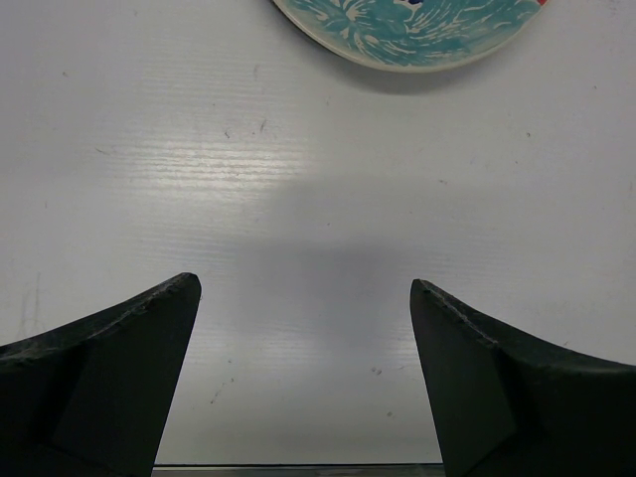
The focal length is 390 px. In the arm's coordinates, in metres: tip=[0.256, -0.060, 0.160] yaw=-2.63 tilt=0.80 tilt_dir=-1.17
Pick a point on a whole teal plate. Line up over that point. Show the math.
Whole teal plate: pixel (396, 35)
Spot straight below the gripper: (290, 247)
Gap right in the image ≈ 0.065 m
Gap up in the image ≈ 0.139 m
Image right, in the arm's axes = (cos(yaw), sin(yaw)) = (cos(-2.63), sin(-2.63)) = (-0.872, -0.490)
Image up, in the arm's axes = (-sin(yaw), cos(yaw)) = (0.490, -0.872)
Move = gap right × image right + gap up × image up = 0.065 × (-0.872, -0.490) + 0.139 × (0.490, -0.872) = (0.011, -0.153) m
New position = tip + move = (0.256, -0.060) + (0.011, -0.153) = (0.267, -0.213) m
Length of the move = √(0.011² + (-0.153)²) = 0.153 m
Lined up to begin with (within 0.02 m)? 0.153 ≥ 0.02, so no
